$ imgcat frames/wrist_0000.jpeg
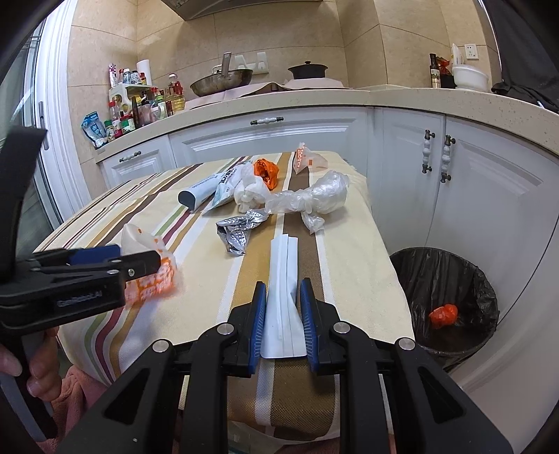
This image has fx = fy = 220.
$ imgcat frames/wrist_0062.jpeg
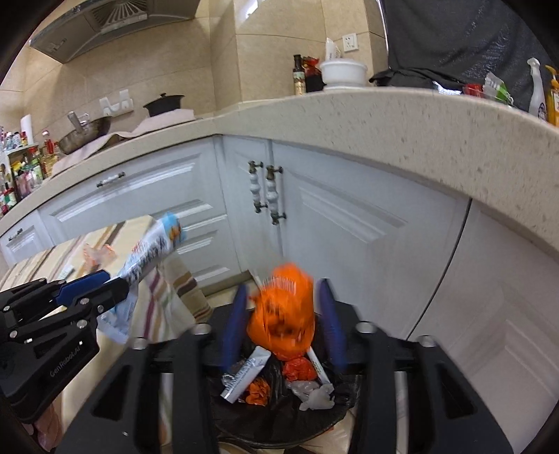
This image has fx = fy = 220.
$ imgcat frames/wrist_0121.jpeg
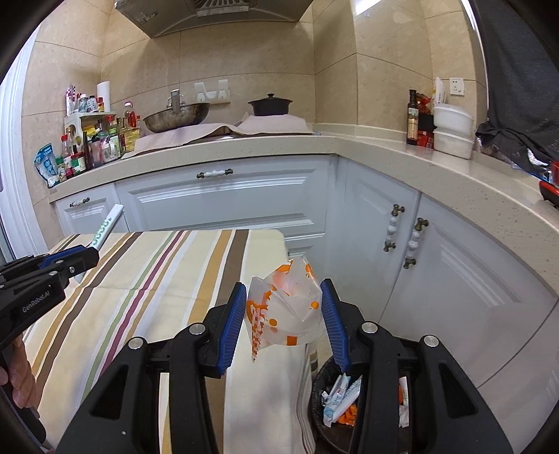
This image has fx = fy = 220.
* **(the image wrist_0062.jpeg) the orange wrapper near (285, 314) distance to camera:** 106 mm
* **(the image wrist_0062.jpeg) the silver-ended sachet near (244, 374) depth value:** 333 mm
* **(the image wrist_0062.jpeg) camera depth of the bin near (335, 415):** 221 mm
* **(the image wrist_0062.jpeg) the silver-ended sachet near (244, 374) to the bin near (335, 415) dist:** 185 mm
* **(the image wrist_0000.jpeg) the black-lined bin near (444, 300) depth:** 363 mm
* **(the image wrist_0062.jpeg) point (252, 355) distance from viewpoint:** 373 mm
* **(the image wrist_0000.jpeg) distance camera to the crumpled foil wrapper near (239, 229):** 184 mm
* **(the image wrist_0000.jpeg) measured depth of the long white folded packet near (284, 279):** 127 mm
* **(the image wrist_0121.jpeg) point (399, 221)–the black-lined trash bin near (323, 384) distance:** 384 mm
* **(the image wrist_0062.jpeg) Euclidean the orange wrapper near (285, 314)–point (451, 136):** 141 mm
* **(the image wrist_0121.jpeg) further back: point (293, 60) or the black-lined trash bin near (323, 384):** Point (293, 60)
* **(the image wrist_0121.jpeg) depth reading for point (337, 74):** 750 mm
